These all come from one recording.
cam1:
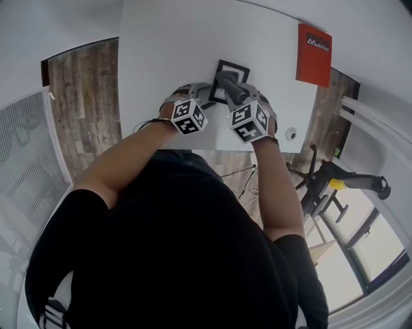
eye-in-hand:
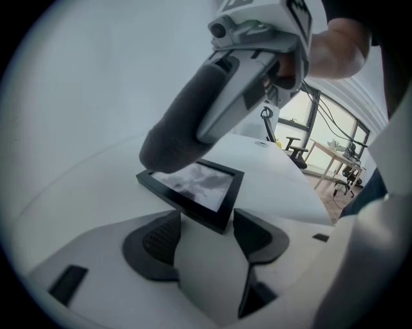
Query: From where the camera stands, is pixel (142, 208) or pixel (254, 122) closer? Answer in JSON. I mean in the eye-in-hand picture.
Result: {"value": "pixel (142, 208)"}
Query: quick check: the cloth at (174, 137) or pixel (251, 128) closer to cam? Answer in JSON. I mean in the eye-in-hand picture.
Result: {"value": "cloth at (174, 137)"}
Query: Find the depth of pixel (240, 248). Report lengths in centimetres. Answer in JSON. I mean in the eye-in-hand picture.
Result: {"value_cm": 7.9}
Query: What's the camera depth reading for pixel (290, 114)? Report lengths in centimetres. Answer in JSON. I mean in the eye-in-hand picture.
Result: {"value_cm": 149.6}
